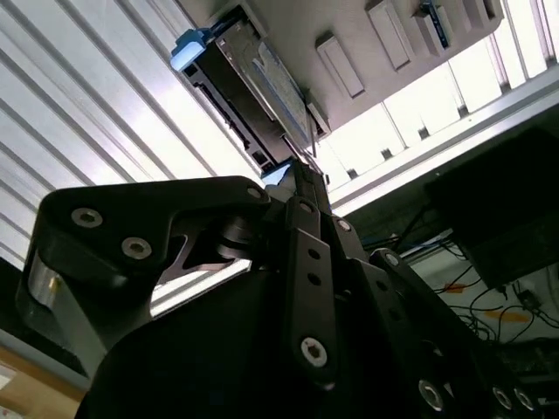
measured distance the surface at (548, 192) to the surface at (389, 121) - 91.2 centimetres
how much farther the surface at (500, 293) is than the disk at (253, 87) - 131.2 centimetres
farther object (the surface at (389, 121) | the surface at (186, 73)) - The surface at (389, 121)
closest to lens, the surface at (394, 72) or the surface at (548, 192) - The surface at (394, 72)
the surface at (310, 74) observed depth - 29.8 centimetres
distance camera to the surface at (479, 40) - 28.3 centimetres
